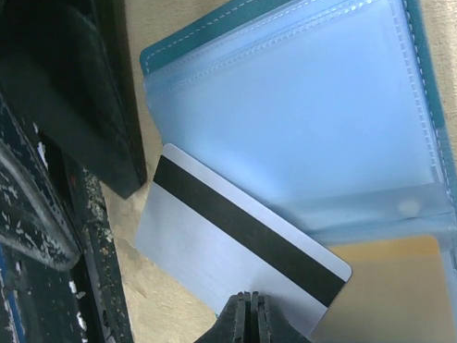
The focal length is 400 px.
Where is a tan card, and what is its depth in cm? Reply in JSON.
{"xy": [389, 311], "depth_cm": 13.3}
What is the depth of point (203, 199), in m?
0.156
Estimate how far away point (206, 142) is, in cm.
15.0
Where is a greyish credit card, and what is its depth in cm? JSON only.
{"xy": [215, 238], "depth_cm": 15.9}
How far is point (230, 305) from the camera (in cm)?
12.2
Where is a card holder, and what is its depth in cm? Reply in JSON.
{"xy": [290, 89], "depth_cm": 12.9}
